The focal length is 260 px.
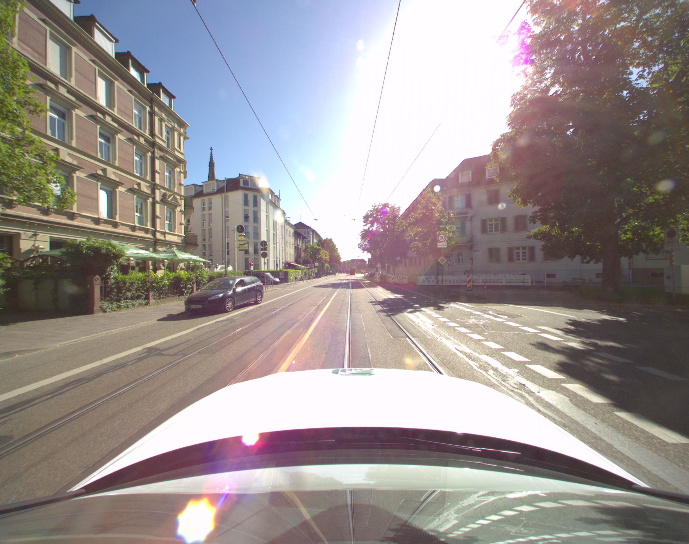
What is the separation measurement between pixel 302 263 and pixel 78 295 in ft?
203

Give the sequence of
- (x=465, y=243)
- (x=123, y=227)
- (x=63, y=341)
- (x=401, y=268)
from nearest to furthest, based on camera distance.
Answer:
1. (x=63, y=341)
2. (x=123, y=227)
3. (x=465, y=243)
4. (x=401, y=268)

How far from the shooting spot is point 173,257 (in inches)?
685

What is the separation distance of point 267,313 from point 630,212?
17.0 meters

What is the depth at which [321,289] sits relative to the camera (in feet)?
76.5

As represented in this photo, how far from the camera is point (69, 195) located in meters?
7.51

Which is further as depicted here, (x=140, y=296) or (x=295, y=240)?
(x=295, y=240)

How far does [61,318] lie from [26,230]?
7743mm

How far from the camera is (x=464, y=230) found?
30.5 metres

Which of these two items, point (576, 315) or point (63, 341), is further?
point (576, 315)

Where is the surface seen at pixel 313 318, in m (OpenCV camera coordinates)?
(-1.19, 1.58, 8.59)

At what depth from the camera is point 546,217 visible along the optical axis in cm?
1195

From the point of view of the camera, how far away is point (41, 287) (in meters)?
9.73

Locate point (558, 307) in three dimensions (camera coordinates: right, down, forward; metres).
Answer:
(8.37, 1.48, 10.30)

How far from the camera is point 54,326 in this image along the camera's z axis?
7.77 meters

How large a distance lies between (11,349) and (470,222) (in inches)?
1323

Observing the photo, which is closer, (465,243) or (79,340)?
(79,340)

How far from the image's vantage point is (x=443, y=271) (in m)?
32.4

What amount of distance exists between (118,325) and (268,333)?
18.7ft

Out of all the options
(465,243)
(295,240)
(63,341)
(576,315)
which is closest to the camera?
(63,341)

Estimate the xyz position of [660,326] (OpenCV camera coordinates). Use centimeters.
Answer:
(815, 144, 675)

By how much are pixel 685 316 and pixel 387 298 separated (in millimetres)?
10423

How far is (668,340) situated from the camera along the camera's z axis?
5449 mm
